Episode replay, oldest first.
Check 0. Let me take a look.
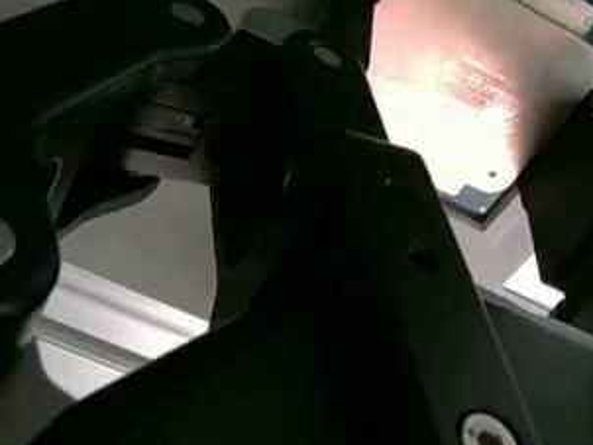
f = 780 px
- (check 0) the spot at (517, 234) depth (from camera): 7.1 in.
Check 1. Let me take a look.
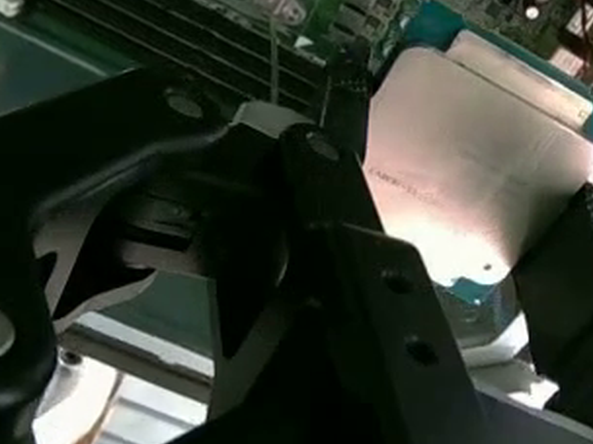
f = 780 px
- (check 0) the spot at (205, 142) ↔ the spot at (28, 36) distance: 1.1 in.
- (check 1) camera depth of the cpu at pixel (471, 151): 5.4 in.
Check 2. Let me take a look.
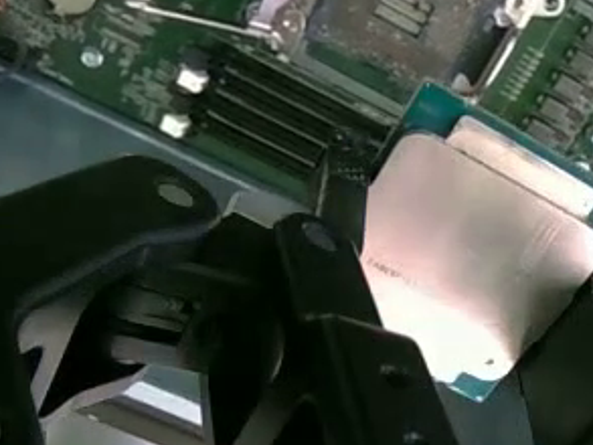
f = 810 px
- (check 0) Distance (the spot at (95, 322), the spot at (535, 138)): 5.6 in.
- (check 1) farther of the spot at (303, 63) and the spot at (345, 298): The spot at (303, 63).
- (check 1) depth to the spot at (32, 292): 2.9 in.
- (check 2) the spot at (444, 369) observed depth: 5.9 in.
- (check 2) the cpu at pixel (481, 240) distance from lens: 5.5 in.
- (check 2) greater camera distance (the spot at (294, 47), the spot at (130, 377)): The spot at (294, 47).
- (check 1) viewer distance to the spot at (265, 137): 4.7 in.
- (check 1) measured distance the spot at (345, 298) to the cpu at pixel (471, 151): 2.6 in.
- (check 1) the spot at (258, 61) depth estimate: 13.7 in.
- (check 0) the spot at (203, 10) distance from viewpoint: 4.3 in.
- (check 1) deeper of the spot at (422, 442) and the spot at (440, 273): The spot at (440, 273).
